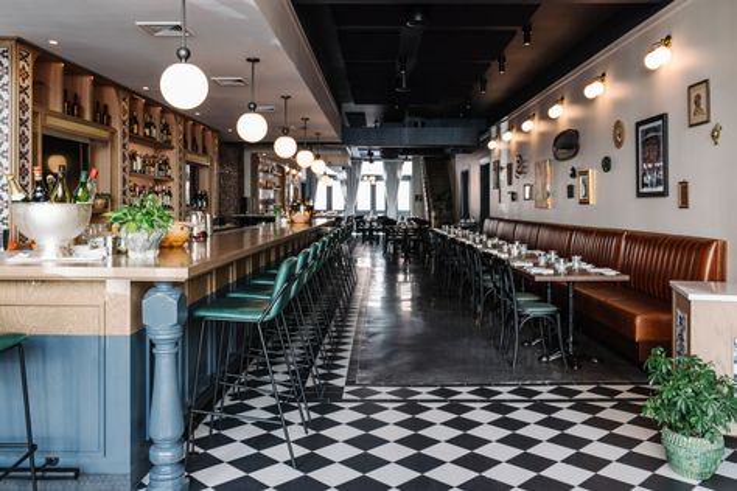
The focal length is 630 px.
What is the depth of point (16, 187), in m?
3.402
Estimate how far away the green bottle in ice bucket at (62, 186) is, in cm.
348.8
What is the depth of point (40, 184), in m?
3.395
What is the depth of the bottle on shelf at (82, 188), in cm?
360.9
